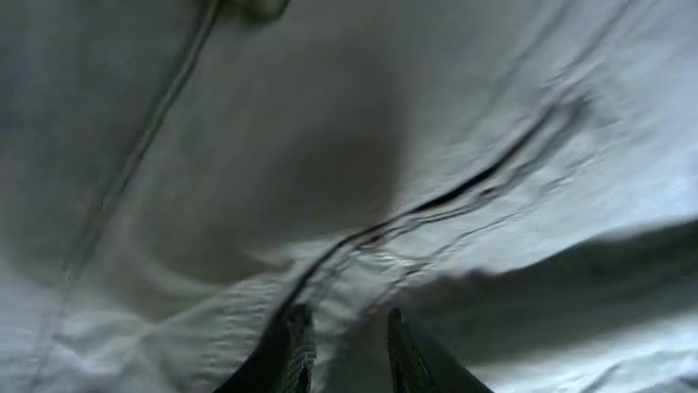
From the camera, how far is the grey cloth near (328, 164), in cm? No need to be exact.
Roughly 10 cm.

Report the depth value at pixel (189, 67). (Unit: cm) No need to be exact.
Its depth is about 8 cm.

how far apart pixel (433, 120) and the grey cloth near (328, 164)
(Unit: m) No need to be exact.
Close to 0.03 m.

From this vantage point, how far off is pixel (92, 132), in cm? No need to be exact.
It's roughly 8 cm from the lens.

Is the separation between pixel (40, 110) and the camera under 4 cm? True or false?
False.

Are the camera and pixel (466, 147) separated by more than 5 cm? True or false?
True.

